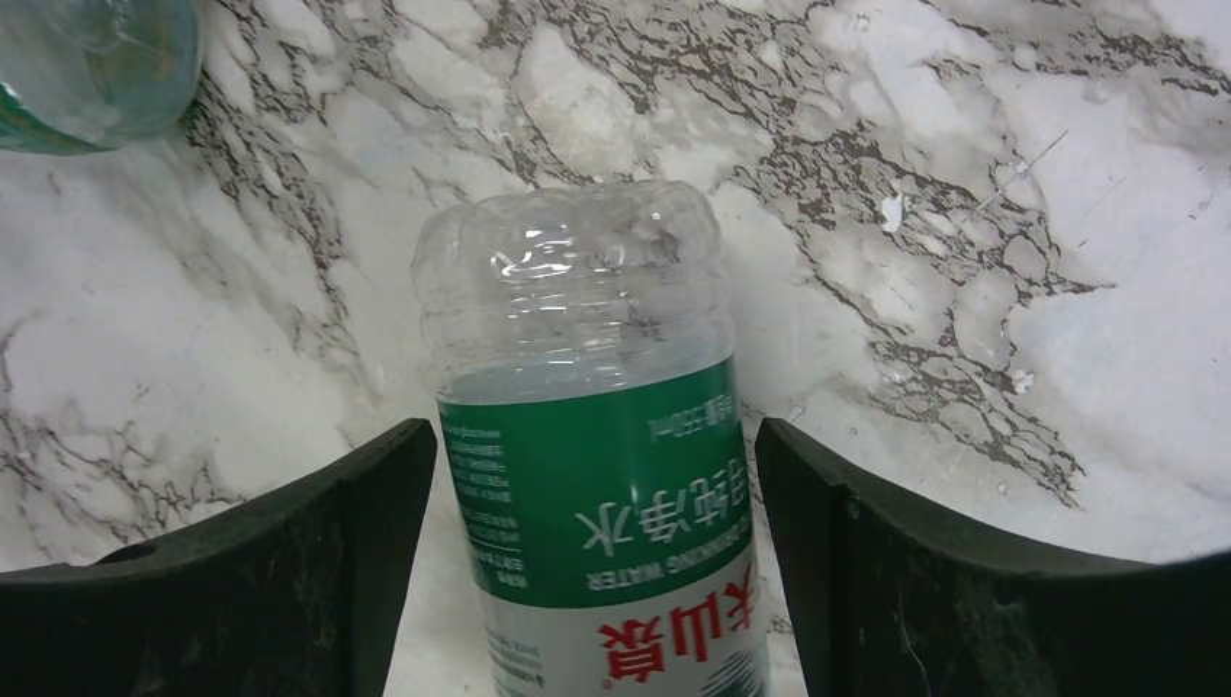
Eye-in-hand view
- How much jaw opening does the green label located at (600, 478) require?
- roughly 4 cm
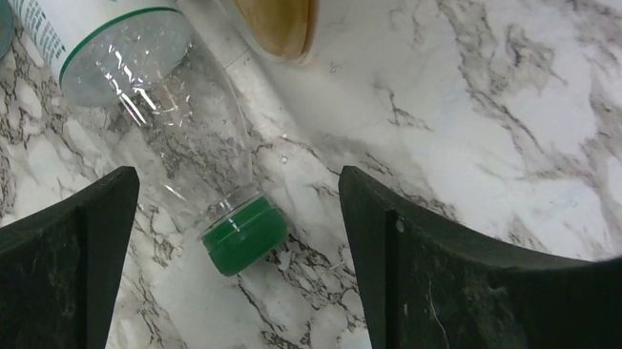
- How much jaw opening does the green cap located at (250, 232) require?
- roughly 2 cm
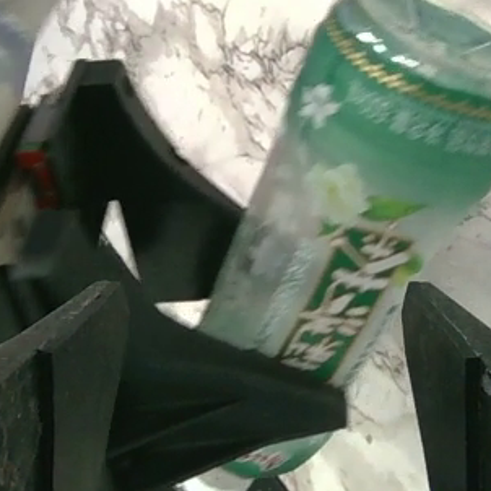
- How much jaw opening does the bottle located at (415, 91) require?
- roughly 6 cm
